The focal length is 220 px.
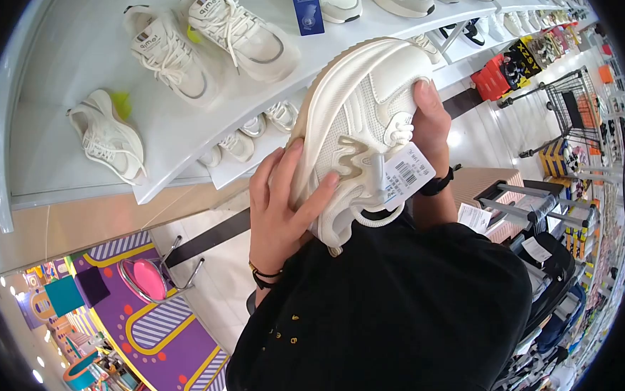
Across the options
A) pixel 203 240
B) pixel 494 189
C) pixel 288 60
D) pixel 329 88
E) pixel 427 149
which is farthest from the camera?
pixel 203 240

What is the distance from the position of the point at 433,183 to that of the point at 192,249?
1.797 metres

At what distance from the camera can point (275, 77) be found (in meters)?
0.298

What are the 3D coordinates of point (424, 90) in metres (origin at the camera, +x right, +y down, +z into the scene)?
(0.102, -0.093, 0.162)

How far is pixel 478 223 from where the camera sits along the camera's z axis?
2.232ft

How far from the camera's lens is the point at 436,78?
3.930ft

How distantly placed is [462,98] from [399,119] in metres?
1.746

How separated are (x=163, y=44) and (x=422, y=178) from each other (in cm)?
37.2

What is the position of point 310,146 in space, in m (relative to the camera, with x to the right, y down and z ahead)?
(-0.002, -0.049, 0.216)

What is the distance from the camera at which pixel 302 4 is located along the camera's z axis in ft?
0.866

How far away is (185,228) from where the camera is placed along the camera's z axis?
1.522m

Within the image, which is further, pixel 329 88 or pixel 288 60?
pixel 288 60

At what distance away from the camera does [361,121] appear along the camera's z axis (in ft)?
0.606

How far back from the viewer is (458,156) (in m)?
1.299

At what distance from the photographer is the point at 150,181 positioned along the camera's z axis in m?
0.387

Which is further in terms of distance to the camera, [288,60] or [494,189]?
[494,189]

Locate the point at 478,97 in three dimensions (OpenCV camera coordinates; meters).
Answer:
(1.369, -0.770, 1.254)

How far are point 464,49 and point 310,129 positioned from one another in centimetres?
88.7

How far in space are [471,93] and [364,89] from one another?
176.5cm

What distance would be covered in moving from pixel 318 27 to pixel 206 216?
149.0cm

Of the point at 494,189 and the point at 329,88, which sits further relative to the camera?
the point at 494,189

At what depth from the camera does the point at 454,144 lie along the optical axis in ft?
4.192

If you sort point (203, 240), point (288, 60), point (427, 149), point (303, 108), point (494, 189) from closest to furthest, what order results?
1. point (303, 108)
2. point (427, 149)
3. point (288, 60)
4. point (494, 189)
5. point (203, 240)
